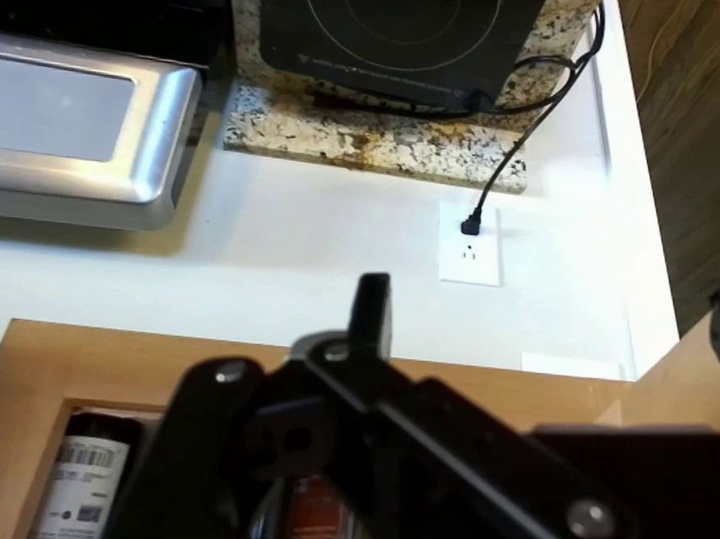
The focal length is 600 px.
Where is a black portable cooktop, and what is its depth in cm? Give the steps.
Location: (397, 24)
Opposite edges: (261, 30), (530, 30)
Apparent size = 530 − 261 = 269 px
True size ≈ 30.1 cm
Depth = focal length × true size / apparent size = 600 × 30.1 / 269 = 67.1 cm
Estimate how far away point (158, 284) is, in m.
0.678
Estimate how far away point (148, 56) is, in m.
0.652
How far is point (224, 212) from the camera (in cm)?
74.0
